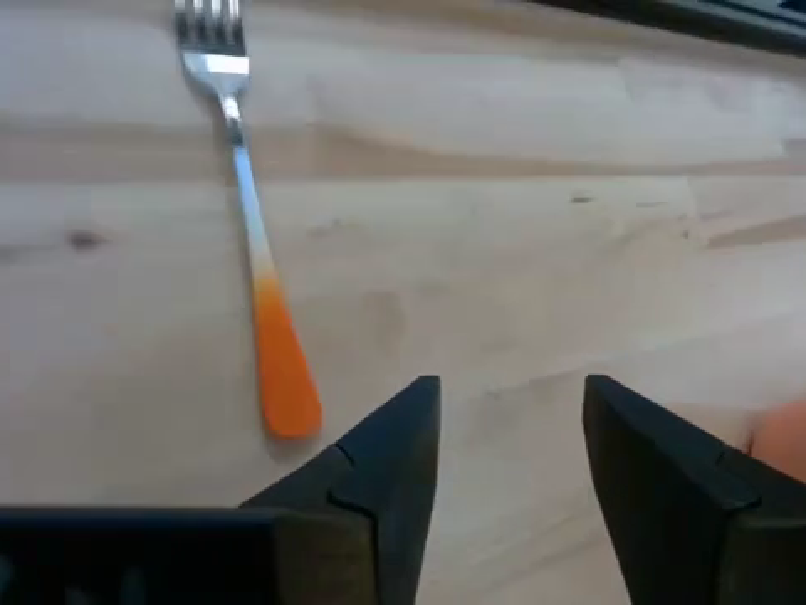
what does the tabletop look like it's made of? it looks like it's made of light-coloured wood.
Tell me whether the jaws would still fall short of the orange-handled fork at x=252, y=252 once pushed 10cm along their axis. (Y/N) N.
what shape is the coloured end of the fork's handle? it widens out towards a rounded end, a bit like a long teardrop.
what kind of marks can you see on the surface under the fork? wood grain with a few dark knots
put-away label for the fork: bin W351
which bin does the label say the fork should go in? the label says it goes in bin W351.
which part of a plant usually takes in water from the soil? the roots
lateral delta fingertips to the orange-handled fork at x=252, y=252
Answer in cm. Left: 8.0cm.
